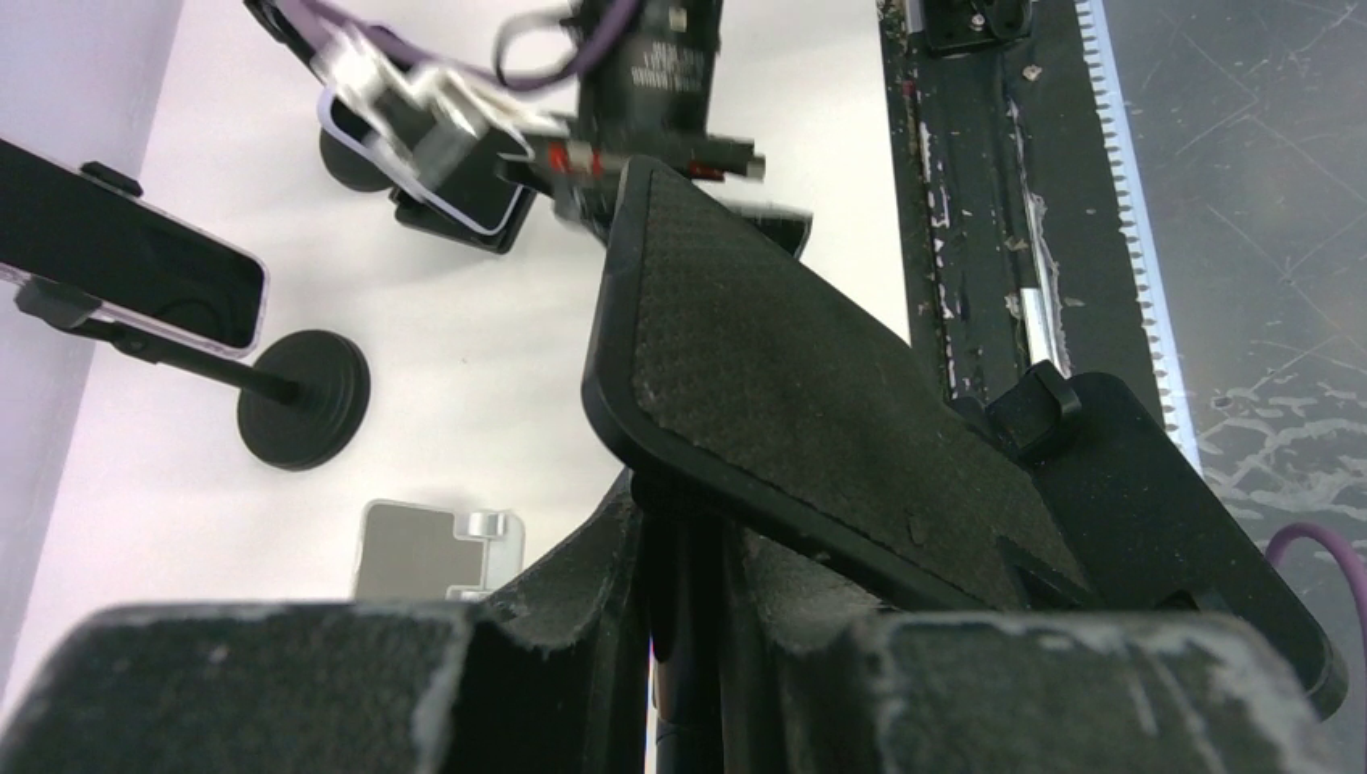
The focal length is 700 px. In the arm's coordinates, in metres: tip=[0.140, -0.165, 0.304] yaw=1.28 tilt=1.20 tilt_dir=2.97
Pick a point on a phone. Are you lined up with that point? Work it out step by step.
Phone: pixel (178, 282)
Spot straight below the gripper: (826, 558)
Error right in the picture ≈ -0.337 m
Error up in the picture ≈ 0.147 m
Picture right, in the arm's axes = (cos(yaw), sin(yaw)) = (cos(1.28), sin(1.28)) = (0.287, 0.958)
Picture up, in the arm's axes = (-sin(yaw), cos(yaw)) = (-0.958, 0.287)
Move = error right · picture right + error up · picture up = -0.337 · (0.287, 0.958) + 0.147 · (-0.958, 0.287) = (-0.238, -0.281) m
Goal = tip + move = (0.140, -0.165) + (-0.238, -0.281) = (-0.098, -0.446) m
Length of the move = √((-0.238)² + (-0.281)²) = 0.368 m
Lined up (within 0.02 m)? 0.368 ≥ 0.02, so no
